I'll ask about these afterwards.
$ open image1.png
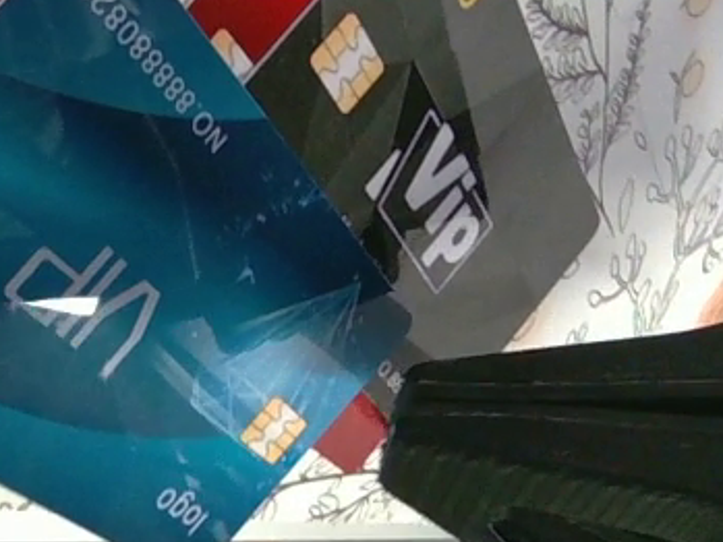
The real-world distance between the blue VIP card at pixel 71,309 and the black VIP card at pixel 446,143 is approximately six centimetres.
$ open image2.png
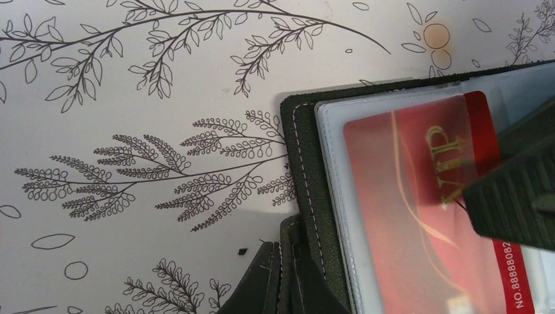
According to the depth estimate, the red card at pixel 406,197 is ten centimetres from the camera.
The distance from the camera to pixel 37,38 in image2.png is nine centimetres.
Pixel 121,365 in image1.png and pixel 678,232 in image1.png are fourteen centimetres apart.
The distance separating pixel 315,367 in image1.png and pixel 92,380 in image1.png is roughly four centimetres.
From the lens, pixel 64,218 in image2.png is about nine centimetres away.
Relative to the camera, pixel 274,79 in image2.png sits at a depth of ten centimetres.
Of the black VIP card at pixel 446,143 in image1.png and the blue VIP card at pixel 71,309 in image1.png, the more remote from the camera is the black VIP card.
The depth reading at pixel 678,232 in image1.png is twenty-one centimetres.
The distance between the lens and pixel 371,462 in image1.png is sixteen centimetres.
